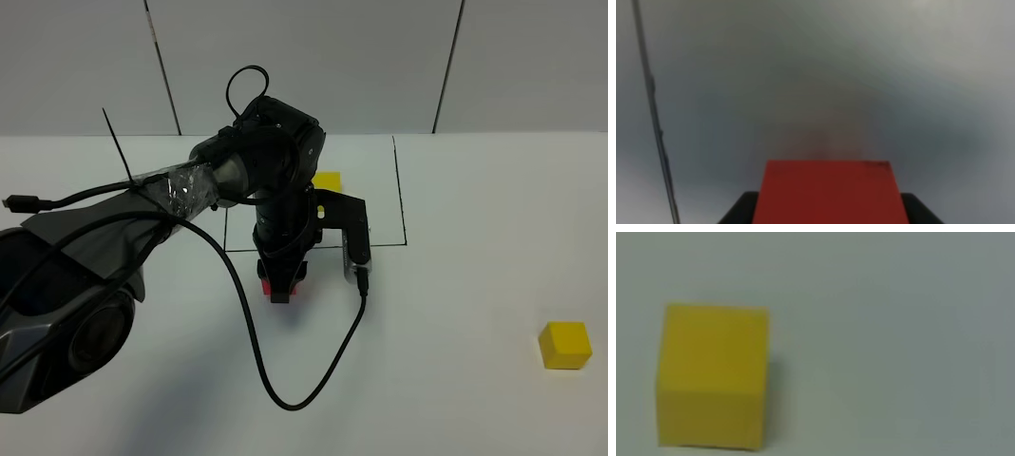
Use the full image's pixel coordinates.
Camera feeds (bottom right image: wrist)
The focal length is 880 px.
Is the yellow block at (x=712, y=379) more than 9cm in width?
no

